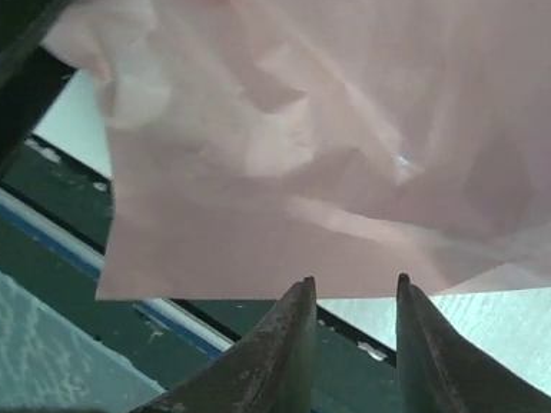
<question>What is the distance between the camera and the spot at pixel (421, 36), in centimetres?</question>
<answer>14.6 centimetres.</answer>
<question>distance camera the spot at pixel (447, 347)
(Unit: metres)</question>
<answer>0.096 metres.</answer>
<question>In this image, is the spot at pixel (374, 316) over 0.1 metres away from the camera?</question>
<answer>Yes.</answer>
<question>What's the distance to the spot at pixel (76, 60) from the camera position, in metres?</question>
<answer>0.218 metres.</answer>
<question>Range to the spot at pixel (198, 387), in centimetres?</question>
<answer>8.5 centimetres.</answer>
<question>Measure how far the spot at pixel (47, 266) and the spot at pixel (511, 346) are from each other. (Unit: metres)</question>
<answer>0.247 metres.</answer>
